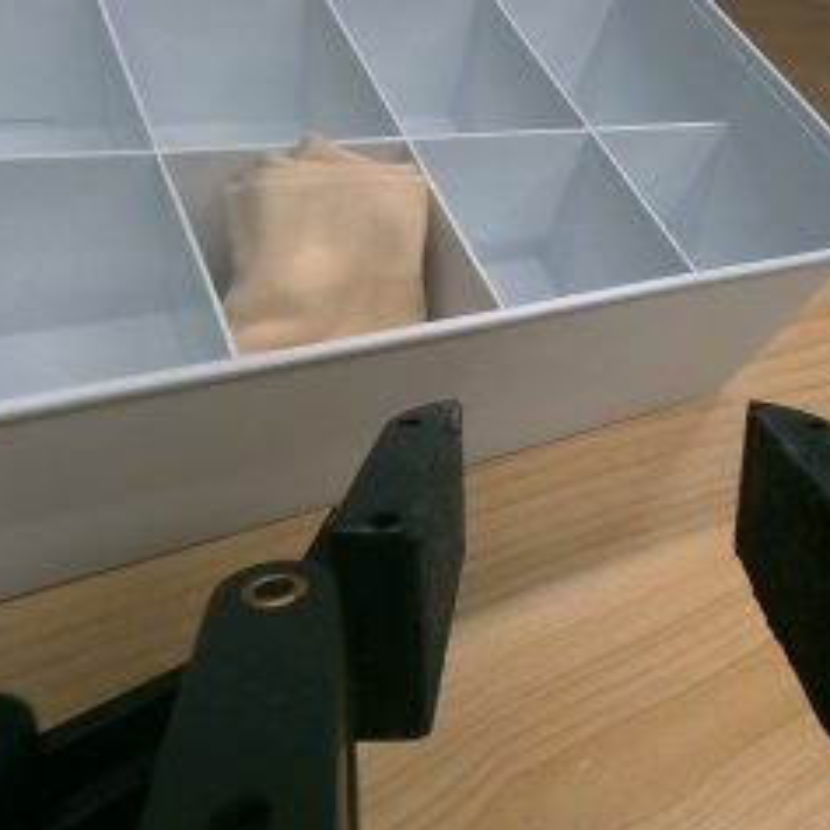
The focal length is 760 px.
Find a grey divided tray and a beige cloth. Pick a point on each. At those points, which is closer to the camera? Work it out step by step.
Grey divided tray: pixel (43, 432), depth ≈ 11.5 cm
Beige cloth: pixel (327, 208), depth ≈ 17.9 cm
Comparison: 11.5 < 17.9
Closer to the camera: grey divided tray
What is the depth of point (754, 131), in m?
0.25
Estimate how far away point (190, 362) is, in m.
0.20
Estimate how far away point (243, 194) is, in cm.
17.6
